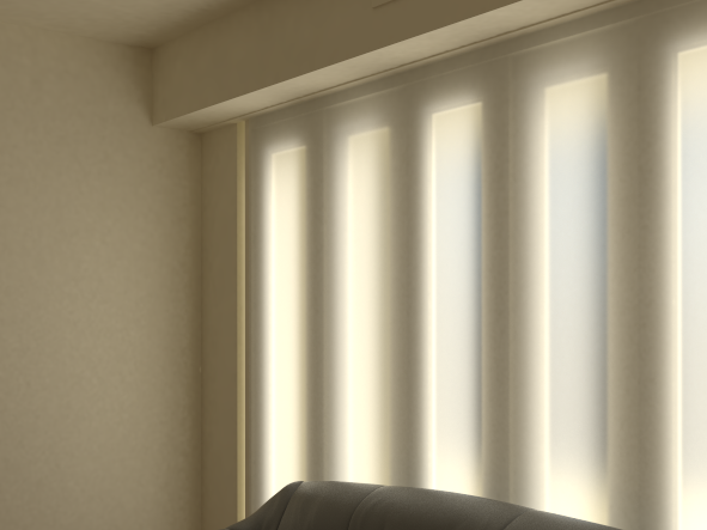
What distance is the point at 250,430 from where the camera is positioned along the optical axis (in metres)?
5.21

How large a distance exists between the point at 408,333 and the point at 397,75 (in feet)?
3.51

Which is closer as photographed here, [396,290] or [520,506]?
[520,506]

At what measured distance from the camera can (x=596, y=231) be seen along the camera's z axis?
369 centimetres

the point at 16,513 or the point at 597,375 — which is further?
the point at 16,513

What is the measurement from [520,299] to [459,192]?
52cm

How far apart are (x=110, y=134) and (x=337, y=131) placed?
1297mm

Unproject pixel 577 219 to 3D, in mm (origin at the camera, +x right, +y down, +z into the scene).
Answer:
(767, -153, 3755)

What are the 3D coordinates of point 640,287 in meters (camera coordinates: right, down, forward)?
(0.93, 0.08, 3.55)

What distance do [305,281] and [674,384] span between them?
77.1 inches

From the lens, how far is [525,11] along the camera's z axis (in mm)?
3742

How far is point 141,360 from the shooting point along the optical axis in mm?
5392

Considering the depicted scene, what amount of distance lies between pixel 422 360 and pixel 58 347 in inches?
74.9

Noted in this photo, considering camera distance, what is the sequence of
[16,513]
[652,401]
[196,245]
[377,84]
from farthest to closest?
[196,245]
[16,513]
[377,84]
[652,401]

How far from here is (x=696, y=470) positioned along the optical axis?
132 inches

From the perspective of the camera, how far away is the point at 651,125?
11.7 feet

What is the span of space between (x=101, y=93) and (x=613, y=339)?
9.74 ft

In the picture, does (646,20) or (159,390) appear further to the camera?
(159,390)

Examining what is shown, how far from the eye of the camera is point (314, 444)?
4818 mm

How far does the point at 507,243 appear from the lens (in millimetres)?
3990

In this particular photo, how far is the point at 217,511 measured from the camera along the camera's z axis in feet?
17.9

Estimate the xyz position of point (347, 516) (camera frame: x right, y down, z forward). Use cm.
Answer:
(-2, 96, 401)

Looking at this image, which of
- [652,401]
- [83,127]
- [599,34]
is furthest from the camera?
[83,127]
